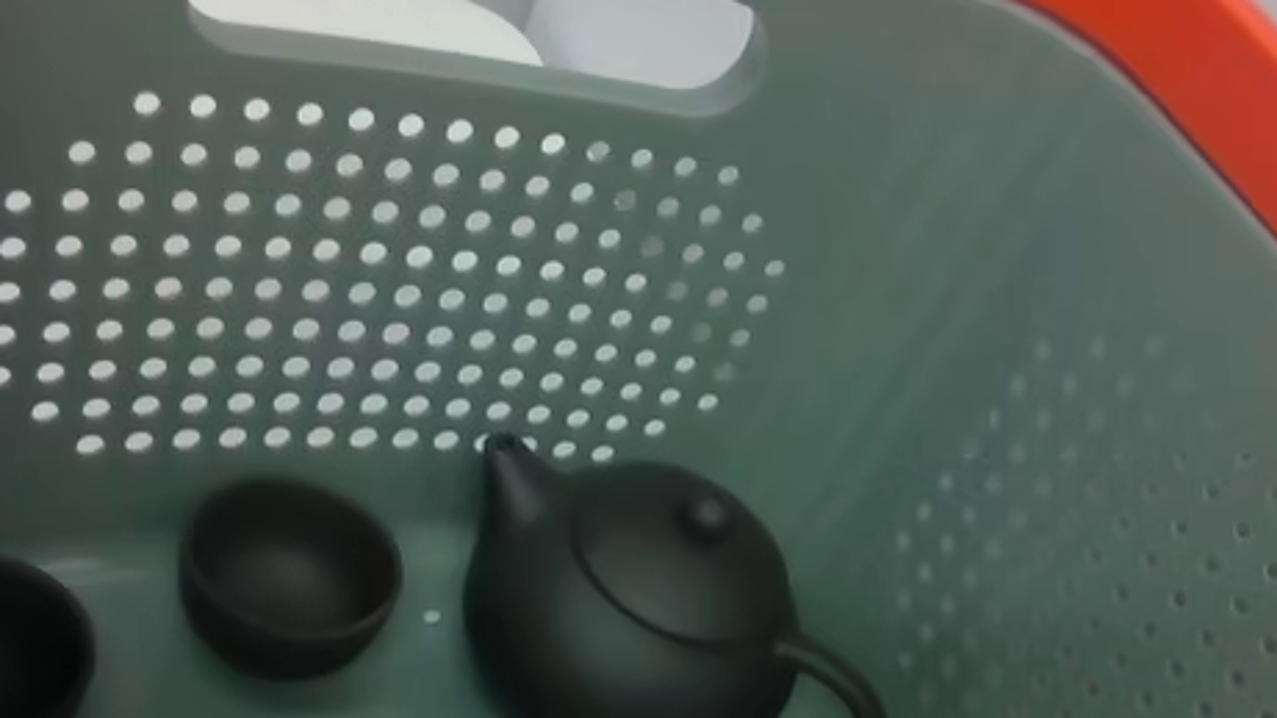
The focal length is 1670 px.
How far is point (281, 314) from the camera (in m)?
0.35
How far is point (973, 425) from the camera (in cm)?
39.0
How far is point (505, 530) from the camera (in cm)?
38.4
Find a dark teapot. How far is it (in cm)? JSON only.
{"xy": [635, 622], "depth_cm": 37.0}
